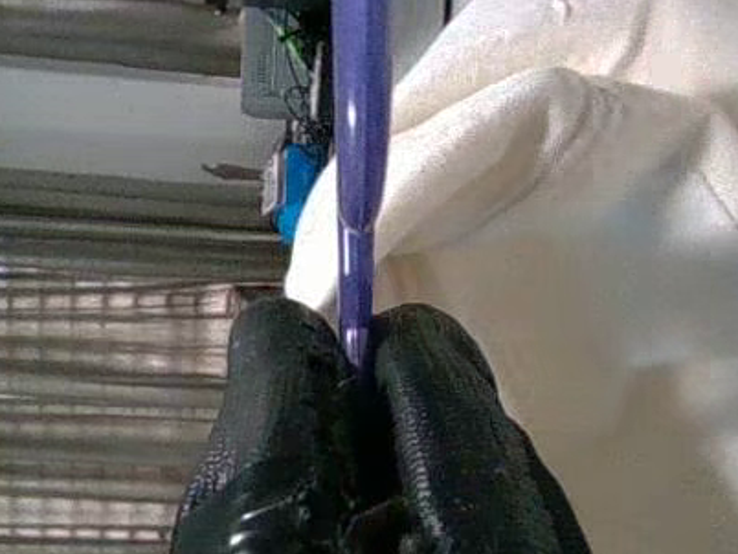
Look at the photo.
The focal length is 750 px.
What's the depth to point x=206, y=490? Around 6.4 centimeters.
What's the depth to point x=551, y=485? Around 6.6 centimeters.
What's the depth to point x=448, y=512? Around 6.1 centimeters.
What's the depth to point x=358, y=233? Around 8.1 centimeters.
What's the depth to point x=380, y=509? Around 6.7 centimeters.
What's the depth to point x=426, y=534? Around 6.1 centimeters.
